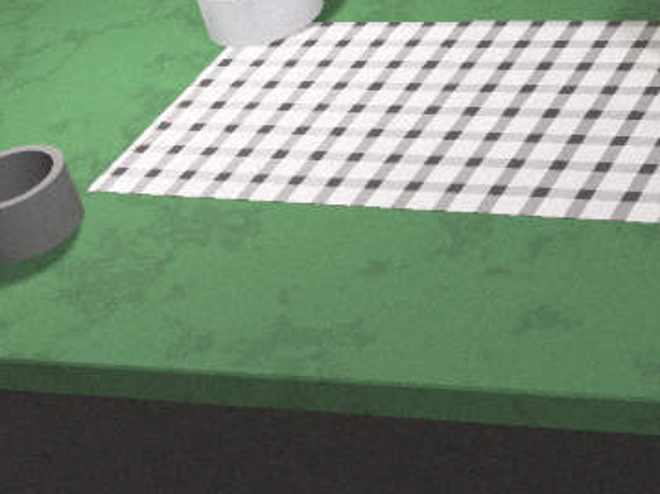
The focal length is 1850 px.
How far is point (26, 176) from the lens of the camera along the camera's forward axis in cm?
146.5

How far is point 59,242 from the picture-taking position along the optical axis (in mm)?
1413

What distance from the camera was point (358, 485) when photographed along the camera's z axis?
7.632 feet

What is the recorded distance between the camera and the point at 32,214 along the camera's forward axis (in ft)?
4.568

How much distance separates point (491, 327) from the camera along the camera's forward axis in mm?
1173

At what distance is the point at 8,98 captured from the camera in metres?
1.658

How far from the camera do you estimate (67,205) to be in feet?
4.641

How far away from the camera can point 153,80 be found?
63.30 inches
